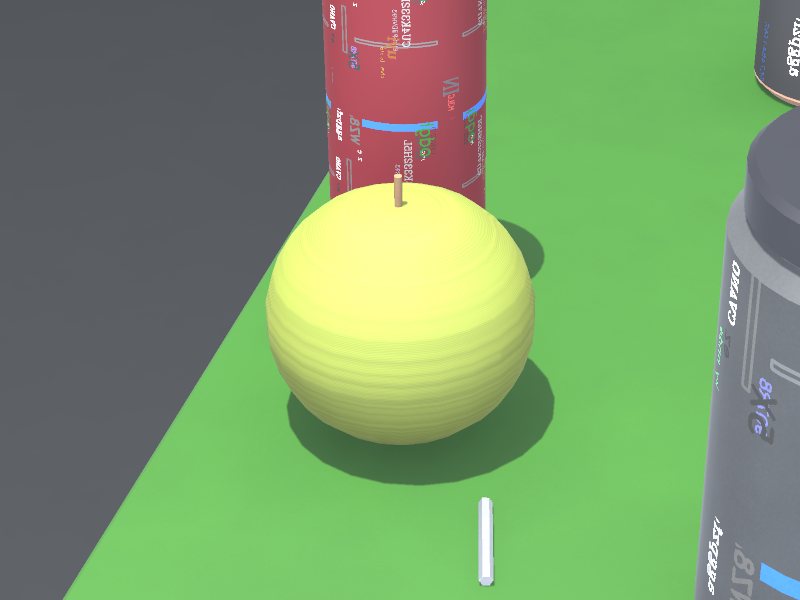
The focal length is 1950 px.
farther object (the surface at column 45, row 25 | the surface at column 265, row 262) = the surface at column 45, row 25
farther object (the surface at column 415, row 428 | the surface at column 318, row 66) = the surface at column 318, row 66
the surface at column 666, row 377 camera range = 64.5 cm
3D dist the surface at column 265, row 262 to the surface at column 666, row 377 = 123.7 cm
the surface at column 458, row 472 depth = 60.5 cm
